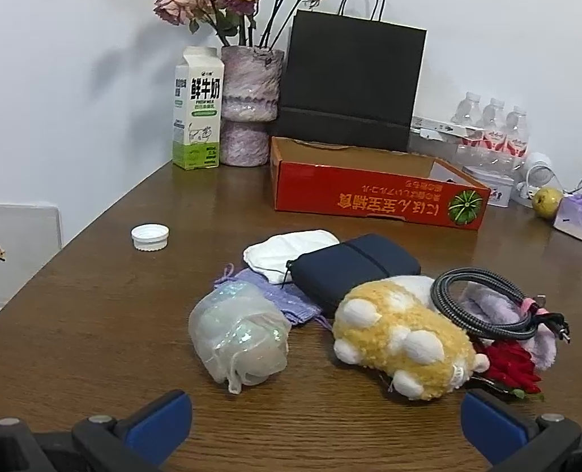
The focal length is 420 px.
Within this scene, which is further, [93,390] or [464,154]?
[464,154]

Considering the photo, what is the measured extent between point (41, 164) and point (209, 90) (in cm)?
55.0

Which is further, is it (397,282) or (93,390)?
(397,282)

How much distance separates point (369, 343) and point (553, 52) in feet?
3.175

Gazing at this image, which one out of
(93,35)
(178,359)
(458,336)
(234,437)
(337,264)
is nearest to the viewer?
(234,437)

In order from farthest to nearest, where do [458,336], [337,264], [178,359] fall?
1. [337,264]
2. [178,359]
3. [458,336]

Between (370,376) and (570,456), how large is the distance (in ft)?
0.727

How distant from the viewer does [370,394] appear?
269 millimetres

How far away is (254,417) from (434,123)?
2.394ft

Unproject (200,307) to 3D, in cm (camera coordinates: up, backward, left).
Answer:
(-4.5, -26.3, 5.8)

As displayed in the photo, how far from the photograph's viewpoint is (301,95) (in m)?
0.798

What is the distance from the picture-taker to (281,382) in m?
0.273

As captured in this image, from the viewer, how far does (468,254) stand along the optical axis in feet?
1.755

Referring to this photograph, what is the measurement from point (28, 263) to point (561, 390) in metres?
1.264

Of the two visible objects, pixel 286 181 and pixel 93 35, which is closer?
pixel 286 181

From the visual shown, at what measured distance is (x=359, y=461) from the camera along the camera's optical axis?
0.213 m

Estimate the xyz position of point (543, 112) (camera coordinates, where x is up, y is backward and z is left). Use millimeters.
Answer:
(327, -883, -610)

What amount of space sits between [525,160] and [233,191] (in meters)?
0.683

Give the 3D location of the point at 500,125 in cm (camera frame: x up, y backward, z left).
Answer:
(27.4, -88.8, -48.3)

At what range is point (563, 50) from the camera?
2.682 feet

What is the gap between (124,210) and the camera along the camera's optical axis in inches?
22.00

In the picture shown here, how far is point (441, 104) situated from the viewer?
2.948 ft

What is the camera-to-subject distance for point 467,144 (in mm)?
868
